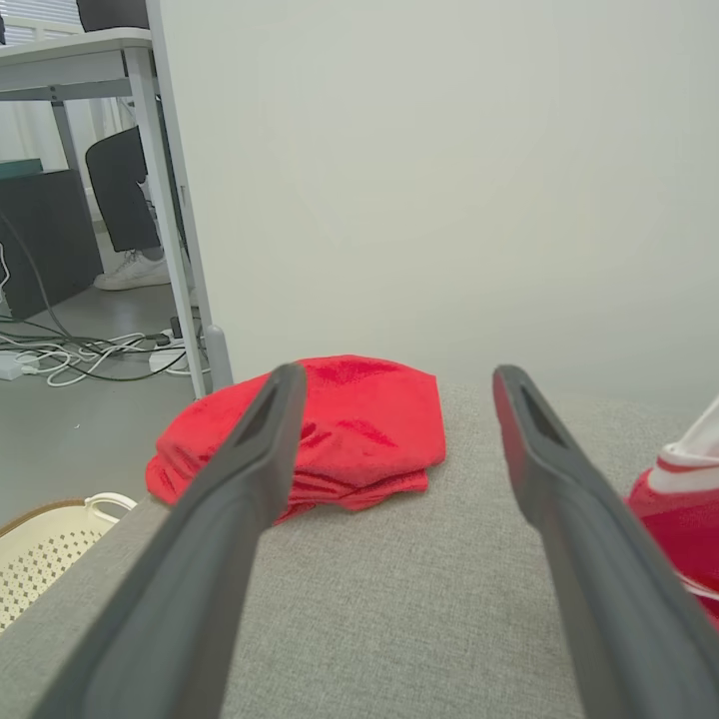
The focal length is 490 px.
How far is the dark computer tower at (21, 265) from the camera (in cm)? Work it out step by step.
True size: about 45.2 cm
Edges: (1, 180), (33, 314)
Size in pixels = sqrt((33 - 1)^2 + (314 - 180)^2) = 138 px
Distance from the camera = focal length * true size / size in pixels = 490 * 45.2 / 138 = 160.5 cm
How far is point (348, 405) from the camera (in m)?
0.361
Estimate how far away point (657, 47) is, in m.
0.567
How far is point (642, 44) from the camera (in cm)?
57.0
